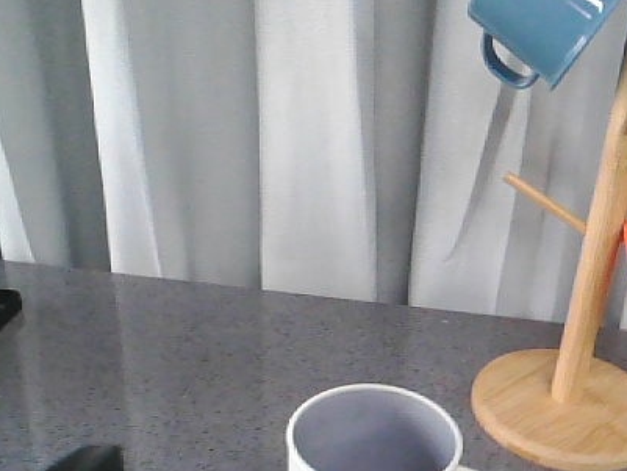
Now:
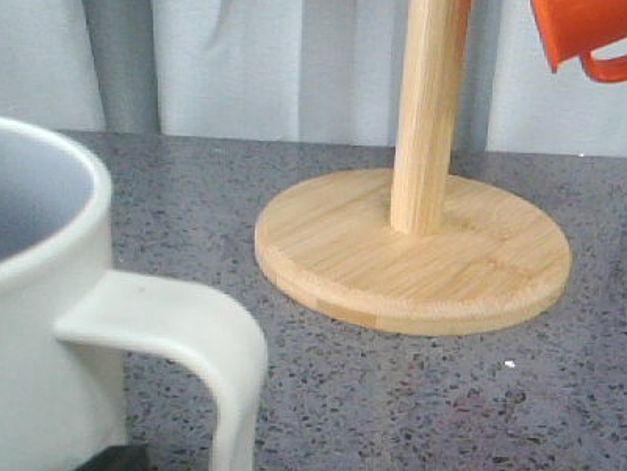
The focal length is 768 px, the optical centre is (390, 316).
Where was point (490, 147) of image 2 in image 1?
[622, 326]
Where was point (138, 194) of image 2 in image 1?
[402, 355]
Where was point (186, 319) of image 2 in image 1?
out of view
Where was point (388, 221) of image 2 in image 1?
[550, 393]
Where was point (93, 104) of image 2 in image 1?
[372, 285]
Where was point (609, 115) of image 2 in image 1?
out of view
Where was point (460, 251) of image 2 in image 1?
[591, 418]
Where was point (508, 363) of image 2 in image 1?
out of view
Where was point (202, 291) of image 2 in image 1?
out of view
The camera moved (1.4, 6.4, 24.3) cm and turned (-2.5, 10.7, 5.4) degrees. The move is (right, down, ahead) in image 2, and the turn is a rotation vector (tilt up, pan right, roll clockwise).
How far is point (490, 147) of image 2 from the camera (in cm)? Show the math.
Match in image 1: (622, 326)
Lens distortion: small
Corrected for the turn = (622, 326) rotated by (2.5, -10.7, -5.4) degrees = (471, 278)
Parallax in y = 278 - 147 = 131 px
Pixels from centre = 278 - 316 = -38 px
Depth = (focal length * move down - pixels from centre * move ahead) / parallax = (768 * 6.4 - (-38) * 24.3) / 131 = (4915.2 - (-923.4)) / 131 = 5838.6 / 131 = 44.6 cm
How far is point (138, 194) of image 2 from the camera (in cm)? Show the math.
Match in image 1: (402, 355)
Lens distortion: small
Corrected for the turn = (402, 355) rotated by (2.5, -10.7, -5.4) degrees = (260, 327)
Parallax in y = 327 - 194 = 133 px
Pixels from centre = 327 - 316 = 11 px
Depth = (focal length * move down - pixels from centre * move ahead) / parallax = (768 * 6.4 - 11 * 24.3) / 133 = (4915.2 - 267.3) / 133 = 4647.9 / 133 = 34.9 cm
